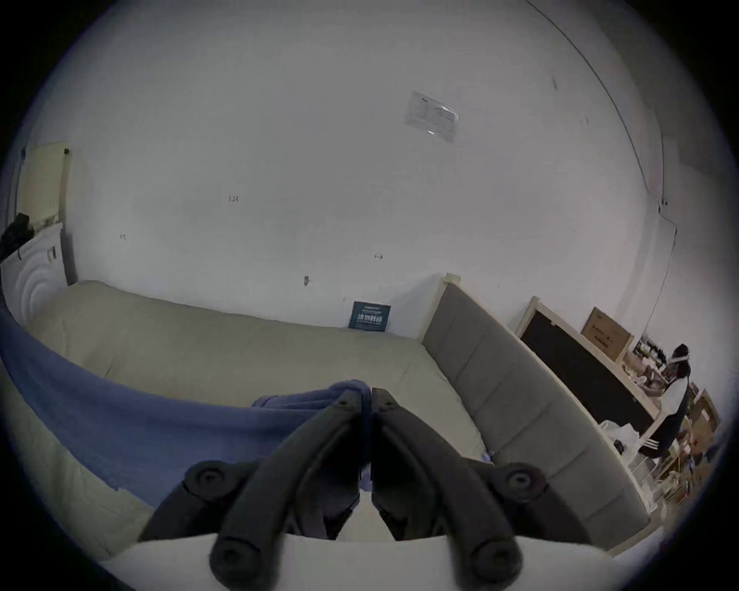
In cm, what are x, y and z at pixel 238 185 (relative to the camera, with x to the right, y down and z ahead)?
(-47.8, -40.1, 63.8)

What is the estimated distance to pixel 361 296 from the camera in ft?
3.115

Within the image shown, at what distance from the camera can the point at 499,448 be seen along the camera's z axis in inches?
17.56

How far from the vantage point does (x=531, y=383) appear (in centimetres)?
44.0

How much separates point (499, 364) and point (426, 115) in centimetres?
93.3

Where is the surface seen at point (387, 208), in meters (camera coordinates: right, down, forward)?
(0.067, -0.339, 0.803)

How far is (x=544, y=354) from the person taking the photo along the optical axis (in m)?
1.141

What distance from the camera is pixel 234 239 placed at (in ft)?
2.361

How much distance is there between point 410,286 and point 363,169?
0.535m

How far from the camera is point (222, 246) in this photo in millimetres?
718

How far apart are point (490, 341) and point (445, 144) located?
77.2 cm

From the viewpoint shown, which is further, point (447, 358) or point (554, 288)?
point (554, 288)

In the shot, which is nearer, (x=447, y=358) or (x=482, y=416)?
(x=482, y=416)

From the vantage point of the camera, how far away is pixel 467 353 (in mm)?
702

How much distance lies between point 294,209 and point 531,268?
4.402 feet

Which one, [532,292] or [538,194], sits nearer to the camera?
[538,194]

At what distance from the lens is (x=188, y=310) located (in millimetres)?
715
